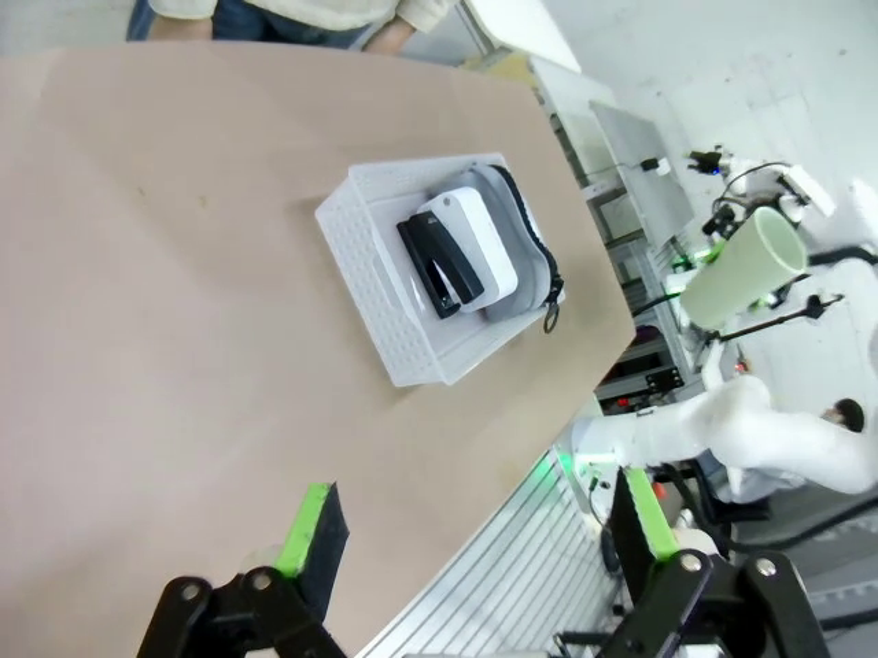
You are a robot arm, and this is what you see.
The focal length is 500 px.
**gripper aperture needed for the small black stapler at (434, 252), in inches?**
~2.1 inches

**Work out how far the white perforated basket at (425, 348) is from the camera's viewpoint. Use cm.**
~43.4 centimetres

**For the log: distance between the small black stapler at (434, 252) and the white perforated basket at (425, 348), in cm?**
~14.4 centimetres

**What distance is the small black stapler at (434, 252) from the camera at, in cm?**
~53.5 centimetres

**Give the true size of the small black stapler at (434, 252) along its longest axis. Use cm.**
~10.9 centimetres

